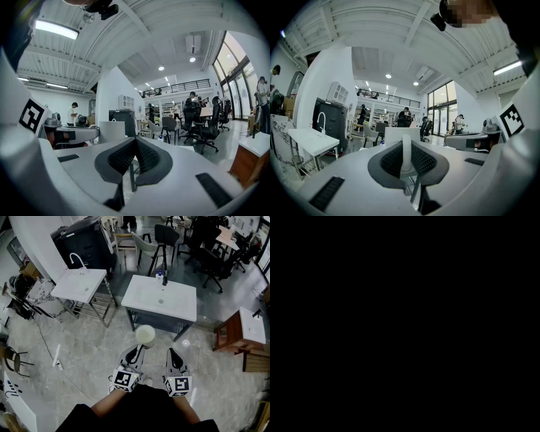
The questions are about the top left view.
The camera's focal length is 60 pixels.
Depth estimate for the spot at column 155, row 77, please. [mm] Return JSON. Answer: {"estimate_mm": 6440}
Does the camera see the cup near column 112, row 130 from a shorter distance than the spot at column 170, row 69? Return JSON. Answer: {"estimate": true}
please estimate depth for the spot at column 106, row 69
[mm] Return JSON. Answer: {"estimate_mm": 1759}
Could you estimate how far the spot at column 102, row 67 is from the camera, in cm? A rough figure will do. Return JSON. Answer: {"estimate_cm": 179}
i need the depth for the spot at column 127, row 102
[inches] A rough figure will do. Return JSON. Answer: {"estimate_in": 133}
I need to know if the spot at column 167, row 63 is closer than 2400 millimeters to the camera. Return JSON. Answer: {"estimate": false}
